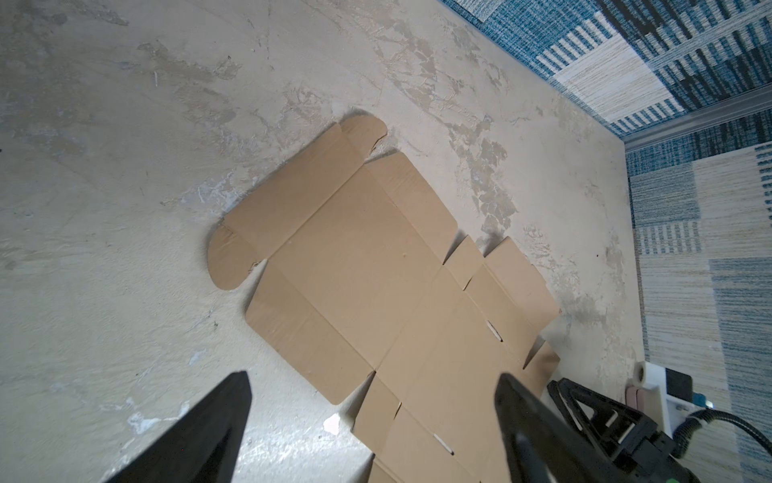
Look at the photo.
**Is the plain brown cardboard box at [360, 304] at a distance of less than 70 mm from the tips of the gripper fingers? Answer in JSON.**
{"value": false}

